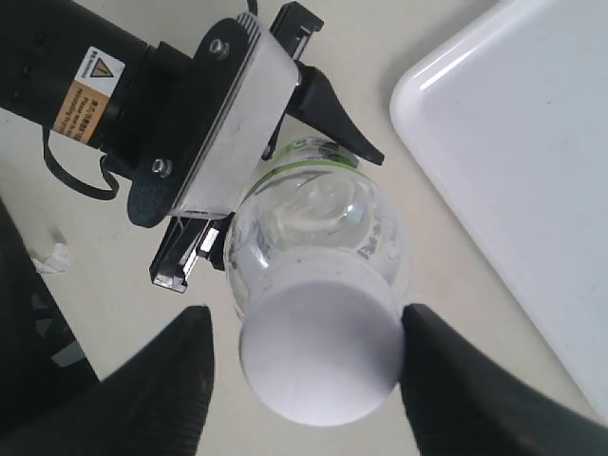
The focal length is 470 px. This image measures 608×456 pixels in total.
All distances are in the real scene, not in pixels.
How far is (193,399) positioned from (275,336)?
0.022m

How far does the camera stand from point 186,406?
0.096 meters

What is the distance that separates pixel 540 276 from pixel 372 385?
22.5 cm

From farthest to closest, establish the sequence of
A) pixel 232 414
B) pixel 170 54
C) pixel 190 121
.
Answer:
pixel 232 414 > pixel 170 54 > pixel 190 121

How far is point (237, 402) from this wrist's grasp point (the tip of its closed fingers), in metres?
0.263

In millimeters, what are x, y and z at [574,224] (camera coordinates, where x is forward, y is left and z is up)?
(288, -166, -9)

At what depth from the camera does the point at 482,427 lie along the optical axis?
0.235 ft

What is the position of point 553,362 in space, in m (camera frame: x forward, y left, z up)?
(0.289, -0.154, -0.093)

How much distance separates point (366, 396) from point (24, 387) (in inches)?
19.61

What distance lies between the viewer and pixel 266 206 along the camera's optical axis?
0.174 m

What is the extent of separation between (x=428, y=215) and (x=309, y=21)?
147 mm

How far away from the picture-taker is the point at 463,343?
9.6cm

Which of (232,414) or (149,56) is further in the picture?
(232,414)

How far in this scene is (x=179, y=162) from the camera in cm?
16.2

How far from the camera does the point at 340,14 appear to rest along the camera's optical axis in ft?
1.117

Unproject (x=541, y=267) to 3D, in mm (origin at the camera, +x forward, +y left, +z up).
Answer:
(293, -149, -35)

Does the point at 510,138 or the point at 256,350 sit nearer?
the point at 256,350

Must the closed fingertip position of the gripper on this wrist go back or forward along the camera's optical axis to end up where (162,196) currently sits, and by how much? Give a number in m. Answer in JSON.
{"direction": "forward", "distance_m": 0.042}

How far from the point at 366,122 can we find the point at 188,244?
155mm

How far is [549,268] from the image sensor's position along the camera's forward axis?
29.1cm

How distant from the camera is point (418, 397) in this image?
10.4 cm

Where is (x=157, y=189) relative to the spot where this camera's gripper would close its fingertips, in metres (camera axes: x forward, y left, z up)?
(0.044, 0.052, 0.041)

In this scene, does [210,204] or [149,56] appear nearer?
[210,204]

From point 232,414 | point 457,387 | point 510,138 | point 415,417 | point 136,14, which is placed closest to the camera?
point 457,387

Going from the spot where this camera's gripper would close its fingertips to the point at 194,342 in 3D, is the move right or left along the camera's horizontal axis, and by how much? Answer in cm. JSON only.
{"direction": "left", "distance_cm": 2.4}

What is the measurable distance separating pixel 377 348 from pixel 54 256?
14.96 inches

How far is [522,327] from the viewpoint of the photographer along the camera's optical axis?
0.295 meters
